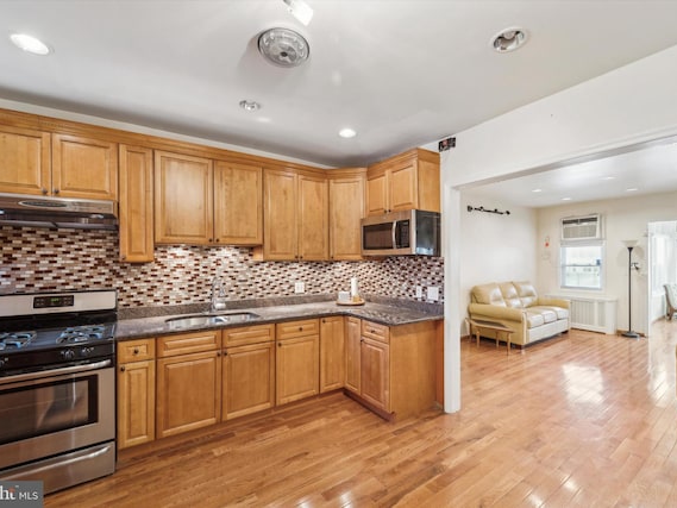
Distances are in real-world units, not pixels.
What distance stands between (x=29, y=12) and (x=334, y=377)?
10.5 ft

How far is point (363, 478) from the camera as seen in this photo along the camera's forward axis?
2030 mm

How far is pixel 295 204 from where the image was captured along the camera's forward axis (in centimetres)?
330

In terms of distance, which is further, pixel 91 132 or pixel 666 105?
pixel 91 132

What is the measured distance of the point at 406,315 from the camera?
2.92 m

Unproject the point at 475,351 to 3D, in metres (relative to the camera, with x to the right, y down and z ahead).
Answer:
(2.13, 1.52, 4.91)

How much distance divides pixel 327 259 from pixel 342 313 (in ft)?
2.08

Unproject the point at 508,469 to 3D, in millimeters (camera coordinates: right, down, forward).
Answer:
(1149, 1453, 2124)

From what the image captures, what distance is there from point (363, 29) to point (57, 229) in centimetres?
263

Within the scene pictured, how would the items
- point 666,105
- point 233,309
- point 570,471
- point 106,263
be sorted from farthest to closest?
point 233,309 > point 106,263 > point 570,471 > point 666,105

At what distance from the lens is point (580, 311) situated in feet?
20.6

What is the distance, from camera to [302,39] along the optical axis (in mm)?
1633

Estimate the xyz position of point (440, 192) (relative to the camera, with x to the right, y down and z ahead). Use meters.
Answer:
(0.97, -0.59, 2.99)

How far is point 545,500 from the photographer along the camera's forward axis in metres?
1.85

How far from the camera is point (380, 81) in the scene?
2.04 meters

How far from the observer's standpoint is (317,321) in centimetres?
305

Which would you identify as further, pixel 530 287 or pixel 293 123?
pixel 530 287

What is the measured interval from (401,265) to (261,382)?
1824 millimetres

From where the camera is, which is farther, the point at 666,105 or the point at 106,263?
the point at 106,263

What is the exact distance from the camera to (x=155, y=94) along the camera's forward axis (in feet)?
7.29

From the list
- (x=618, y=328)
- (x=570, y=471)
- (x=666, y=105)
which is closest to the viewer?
(x=666, y=105)

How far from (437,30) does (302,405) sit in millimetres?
3059

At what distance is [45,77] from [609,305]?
8237 millimetres
